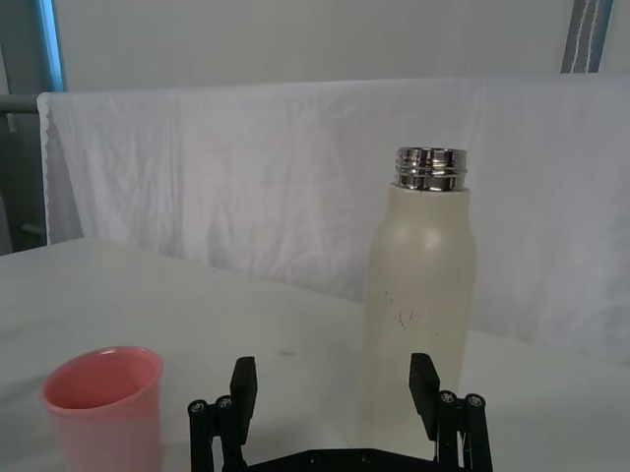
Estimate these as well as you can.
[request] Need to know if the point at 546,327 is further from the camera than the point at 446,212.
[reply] Yes.
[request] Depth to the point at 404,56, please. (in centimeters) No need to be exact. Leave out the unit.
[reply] 73
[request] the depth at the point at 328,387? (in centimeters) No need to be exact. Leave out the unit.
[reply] 37
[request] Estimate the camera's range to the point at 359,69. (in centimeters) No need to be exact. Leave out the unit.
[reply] 77
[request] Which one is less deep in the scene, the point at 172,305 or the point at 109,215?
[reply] point at 172,305
